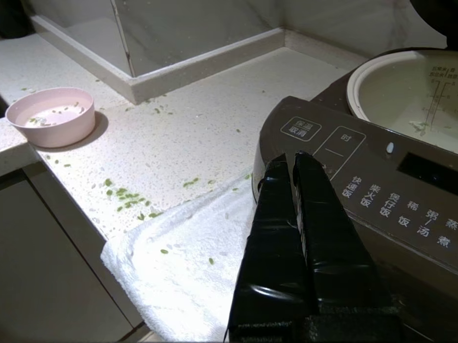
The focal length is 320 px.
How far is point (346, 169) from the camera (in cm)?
17.5
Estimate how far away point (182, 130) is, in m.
0.53
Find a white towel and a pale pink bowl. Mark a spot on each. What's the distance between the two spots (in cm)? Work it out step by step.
White towel: at (178, 287), depth ≈ 32.2 cm
Pale pink bowl: at (51, 114), depth ≈ 51.7 cm
Gap across the image ≈ 34.2 cm
Depth gap = 51.7 − 32.2 = 19.5 cm
Straight-line distance = √(gap across the image² + depth gap²) = √(34.2² + 19.5²) = 39.4 cm
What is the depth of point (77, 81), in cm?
63.5
